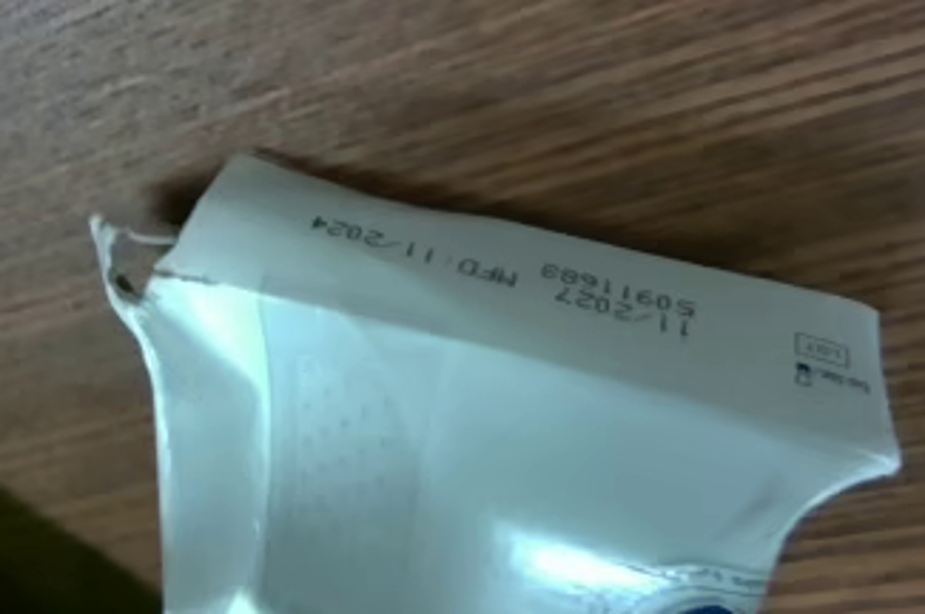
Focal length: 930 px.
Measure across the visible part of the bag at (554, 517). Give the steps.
True span ~ 7.4 cm
Endpoints: (163, 521), (801, 515)
Apparent span = sqrt((801 - 163)**2 + (521 - 515)**2) = 638 px
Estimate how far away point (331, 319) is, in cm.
9.5
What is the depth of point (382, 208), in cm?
10.5
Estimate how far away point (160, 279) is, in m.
0.098
